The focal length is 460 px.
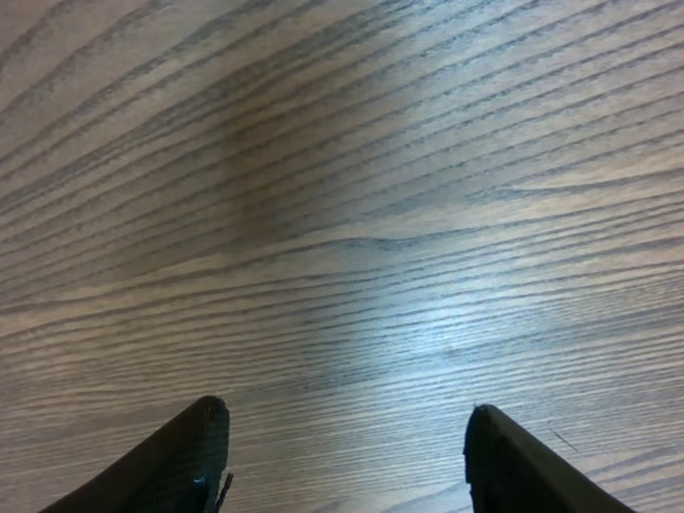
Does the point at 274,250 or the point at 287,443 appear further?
the point at 287,443

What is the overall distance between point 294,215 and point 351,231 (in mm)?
24

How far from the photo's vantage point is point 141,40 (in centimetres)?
16.5

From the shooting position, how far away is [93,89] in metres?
0.17

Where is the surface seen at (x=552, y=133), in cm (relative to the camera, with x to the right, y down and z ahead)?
(7.9, -4.7, 17.3)

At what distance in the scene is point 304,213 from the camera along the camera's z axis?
191mm

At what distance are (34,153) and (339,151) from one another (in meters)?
0.12

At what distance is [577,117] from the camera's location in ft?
0.56

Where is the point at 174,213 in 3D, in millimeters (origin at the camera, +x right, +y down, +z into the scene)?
(-69, -18, 193)

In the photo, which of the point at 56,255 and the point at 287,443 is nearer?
the point at 56,255

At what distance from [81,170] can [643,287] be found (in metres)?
0.24

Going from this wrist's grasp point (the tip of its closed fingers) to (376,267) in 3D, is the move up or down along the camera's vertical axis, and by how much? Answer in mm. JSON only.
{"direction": "up", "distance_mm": 29}

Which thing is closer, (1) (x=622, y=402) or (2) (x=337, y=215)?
(2) (x=337, y=215)

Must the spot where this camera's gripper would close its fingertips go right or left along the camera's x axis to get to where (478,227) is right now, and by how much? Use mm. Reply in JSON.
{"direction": "right", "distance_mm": 55}

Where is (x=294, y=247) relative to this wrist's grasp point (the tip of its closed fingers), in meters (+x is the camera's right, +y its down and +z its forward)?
(-0.021, -0.038, 0.102)

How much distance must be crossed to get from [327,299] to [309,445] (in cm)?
9.1

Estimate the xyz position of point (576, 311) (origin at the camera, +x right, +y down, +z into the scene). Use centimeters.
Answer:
(10.6, 2.5, 20.6)

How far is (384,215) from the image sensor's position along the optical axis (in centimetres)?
19.0

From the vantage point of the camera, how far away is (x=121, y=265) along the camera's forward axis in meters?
0.20

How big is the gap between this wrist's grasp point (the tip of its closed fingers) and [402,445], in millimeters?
167

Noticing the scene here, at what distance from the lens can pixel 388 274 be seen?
20.1cm

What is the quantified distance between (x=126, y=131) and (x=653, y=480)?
1.039ft

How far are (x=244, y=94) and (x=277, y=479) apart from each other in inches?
8.09

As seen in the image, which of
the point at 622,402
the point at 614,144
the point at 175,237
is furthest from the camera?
the point at 622,402

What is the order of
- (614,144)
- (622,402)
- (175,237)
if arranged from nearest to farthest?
(614,144), (175,237), (622,402)

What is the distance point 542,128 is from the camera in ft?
0.56

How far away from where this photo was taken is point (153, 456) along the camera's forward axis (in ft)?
0.22
